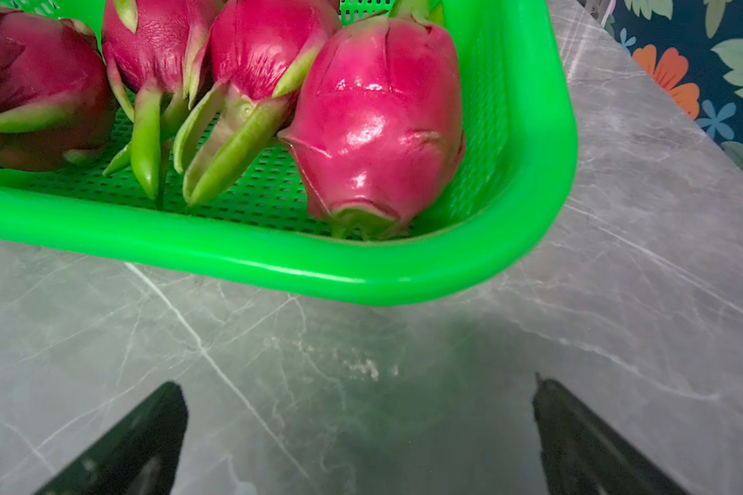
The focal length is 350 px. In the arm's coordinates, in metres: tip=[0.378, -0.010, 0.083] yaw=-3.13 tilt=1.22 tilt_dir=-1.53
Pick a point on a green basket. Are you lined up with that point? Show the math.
Green basket: at (321, 277)
Going straight down, the gripper lands at: (362, 457)
Gap right in the picture ≈ -0.006 m
Gap up in the picture ≈ 0.023 m
Picture right, in the arm's axes = (cos(yaw), sin(yaw)) = (cos(-3.13), sin(-3.13)) = (-1.000, -0.012)
Picture up, in the arm's axes = (-sin(yaw), cos(yaw)) = (0.012, -1.000)
Move = gap right * picture right + gap up * picture up = -0.006 * (-1.000, -0.012) + 0.023 * (0.012, -1.000) = (0.006, -0.023) m
Goal = tip + move = (0.378, -0.010) + (0.006, -0.023) = (0.384, -0.033) m
Distance to move = sqrt(0.006^2 + (-0.023)^2) = 0.024 m
Lined up (within 0.02 m)? 0.024 >= 0.02, so no
